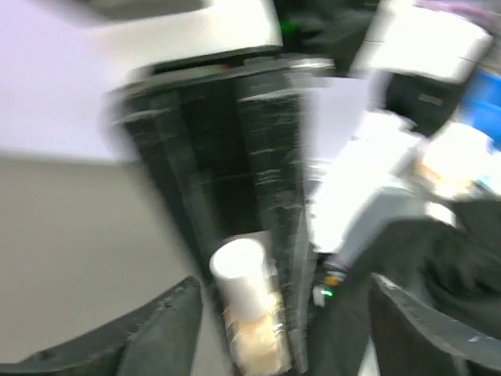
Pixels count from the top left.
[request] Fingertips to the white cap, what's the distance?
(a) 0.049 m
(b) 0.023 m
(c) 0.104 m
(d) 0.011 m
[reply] b
